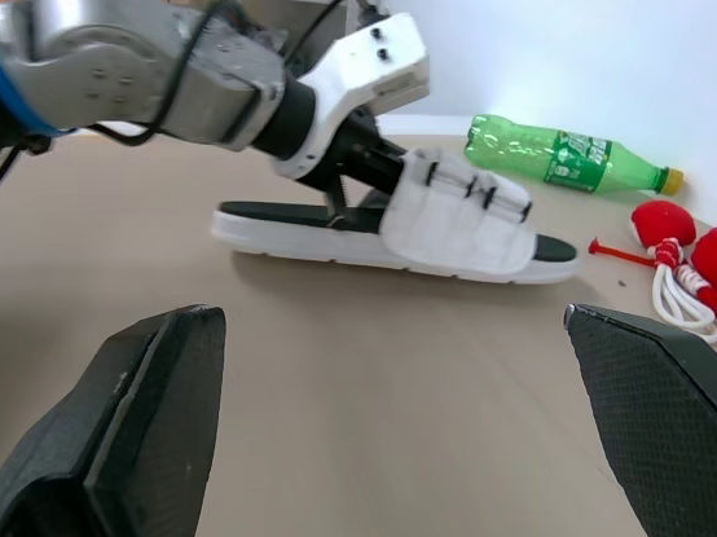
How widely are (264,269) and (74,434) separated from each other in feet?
0.95

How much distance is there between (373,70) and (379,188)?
0.08 meters

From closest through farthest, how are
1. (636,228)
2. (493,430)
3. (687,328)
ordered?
(493,430)
(687,328)
(636,228)

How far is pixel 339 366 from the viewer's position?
27.8cm

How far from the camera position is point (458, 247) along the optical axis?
12.52 inches

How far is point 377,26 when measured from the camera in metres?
0.29

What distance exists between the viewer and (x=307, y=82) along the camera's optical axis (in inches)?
11.74

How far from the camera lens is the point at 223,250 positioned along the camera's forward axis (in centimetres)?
35.6

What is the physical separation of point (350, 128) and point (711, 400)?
25.9 centimetres

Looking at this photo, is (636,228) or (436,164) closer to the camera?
(436,164)

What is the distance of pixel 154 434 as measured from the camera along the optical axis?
6.2 cm

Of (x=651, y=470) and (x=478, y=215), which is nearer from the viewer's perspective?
(x=651, y=470)

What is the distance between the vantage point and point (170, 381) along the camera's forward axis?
68 mm

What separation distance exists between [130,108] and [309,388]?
6.67 inches

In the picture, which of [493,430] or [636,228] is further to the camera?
[636,228]

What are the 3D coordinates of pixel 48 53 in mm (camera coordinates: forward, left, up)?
(223, 140, 97)

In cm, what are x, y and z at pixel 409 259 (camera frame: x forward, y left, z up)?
(31.9, -3.2, 0.6)

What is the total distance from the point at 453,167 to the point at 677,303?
8.35 inches

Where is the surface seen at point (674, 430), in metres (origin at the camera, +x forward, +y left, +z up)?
(0.069, -0.043, -0.022)

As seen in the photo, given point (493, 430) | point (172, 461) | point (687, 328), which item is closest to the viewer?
point (172, 461)

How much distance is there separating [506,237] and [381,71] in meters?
0.13

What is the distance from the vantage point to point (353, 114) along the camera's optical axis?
29.8cm

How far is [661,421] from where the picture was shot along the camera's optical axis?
0.236 ft
